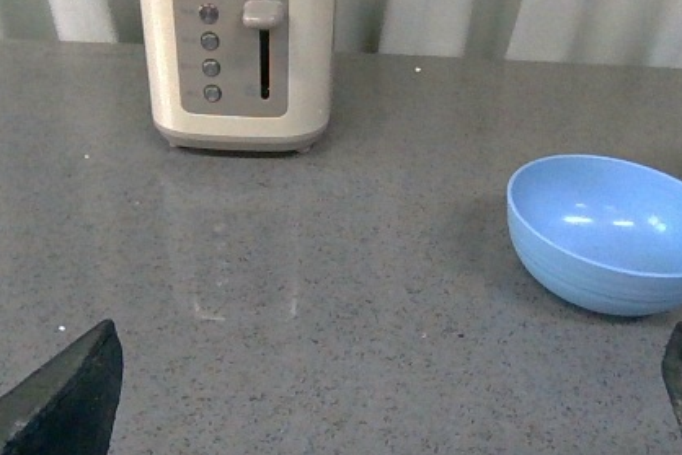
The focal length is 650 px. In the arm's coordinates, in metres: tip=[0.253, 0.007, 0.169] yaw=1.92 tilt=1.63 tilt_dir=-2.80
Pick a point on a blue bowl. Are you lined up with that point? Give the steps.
Blue bowl: pixel (625, 240)
Going straight down, the gripper lands: below the picture
Error right in the picture: about 0.201 m
Error up in the picture: about 0.301 m
Picture right, in the arm's axes = (cos(yaw), sin(yaw)) = (cos(1.92), sin(1.92)) = (-0.342, 0.940)
Picture up, in the arm's axes = (-sin(yaw), cos(yaw)) = (-0.940, -0.342)
Move = error right * picture right + error up * picture up = 0.201 * (-0.342, 0.940) + 0.301 * (-0.940, -0.342) = (-0.352, 0.086) m
Goal = tip + move = (0.253, 0.007) + (-0.352, 0.086) = (-0.099, 0.093) m
Distance to move = sqrt((-0.352)^2 + 0.086^2) = 0.362 m
Lined up (within 0.02 m)? 0.362 >= 0.02, so no
